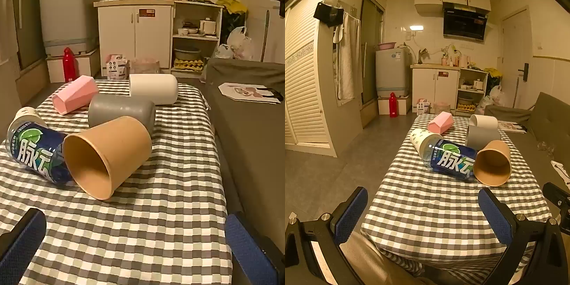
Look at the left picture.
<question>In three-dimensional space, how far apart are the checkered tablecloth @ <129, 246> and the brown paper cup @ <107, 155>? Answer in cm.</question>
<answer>about 9.8cm</answer>
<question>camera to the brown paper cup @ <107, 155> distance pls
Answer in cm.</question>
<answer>about 21.8cm</answer>
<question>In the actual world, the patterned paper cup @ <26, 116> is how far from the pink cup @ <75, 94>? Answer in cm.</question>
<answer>about 14.5cm</answer>
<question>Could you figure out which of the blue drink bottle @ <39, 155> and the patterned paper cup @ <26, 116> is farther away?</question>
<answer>the patterned paper cup</answer>
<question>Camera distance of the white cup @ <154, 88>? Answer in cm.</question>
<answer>about 42.5cm</answer>
